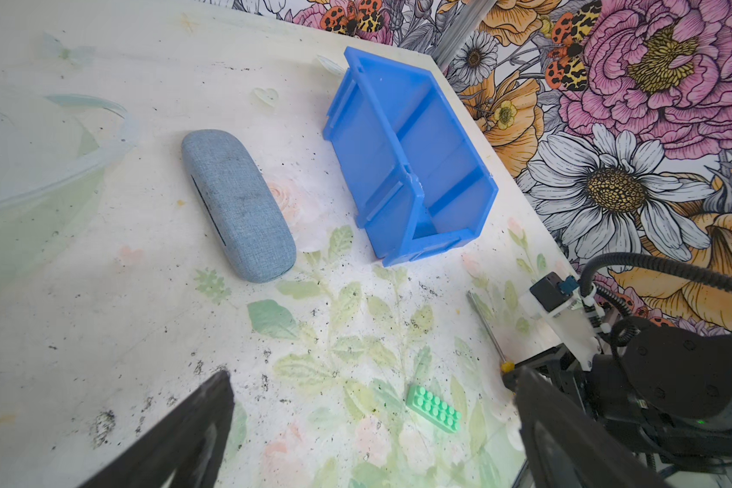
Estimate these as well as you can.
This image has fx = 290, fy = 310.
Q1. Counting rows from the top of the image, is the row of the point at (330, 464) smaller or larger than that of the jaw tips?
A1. Larger.

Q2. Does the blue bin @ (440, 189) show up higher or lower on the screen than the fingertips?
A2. Higher.

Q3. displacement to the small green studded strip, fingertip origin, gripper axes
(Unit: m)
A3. 0.065 m to the right, 0.206 m down and 0.122 m forward.

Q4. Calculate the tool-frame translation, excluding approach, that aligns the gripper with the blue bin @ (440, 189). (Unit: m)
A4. 0.099 m to the right and 0.064 m down.

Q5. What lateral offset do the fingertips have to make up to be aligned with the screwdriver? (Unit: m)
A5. 0.177 m to the right.

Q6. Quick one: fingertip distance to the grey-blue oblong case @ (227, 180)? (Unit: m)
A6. Approximately 0.248 m.

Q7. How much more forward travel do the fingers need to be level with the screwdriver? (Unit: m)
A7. Approximately 0.210 m.

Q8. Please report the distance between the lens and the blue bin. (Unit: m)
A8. Approximately 0.442 m.

